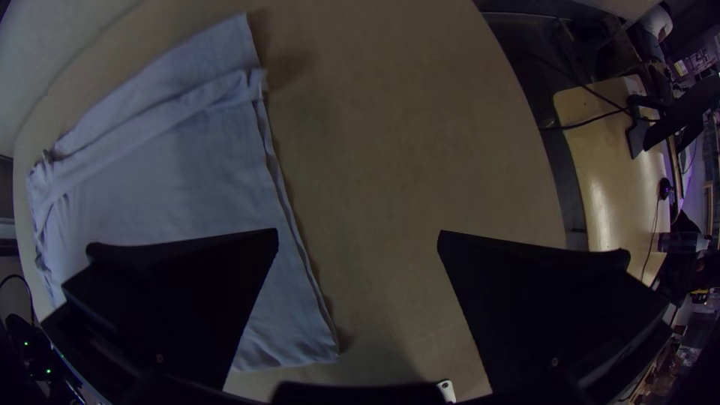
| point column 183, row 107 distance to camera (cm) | 22.1 |
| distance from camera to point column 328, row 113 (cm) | 24.1 |
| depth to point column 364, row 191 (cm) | 23.4 |
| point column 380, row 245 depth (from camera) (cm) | 22.9 |
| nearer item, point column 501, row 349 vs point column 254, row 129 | point column 501, row 349 |
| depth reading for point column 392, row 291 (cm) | 22.4 |
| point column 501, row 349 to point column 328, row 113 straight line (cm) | 22.7 |
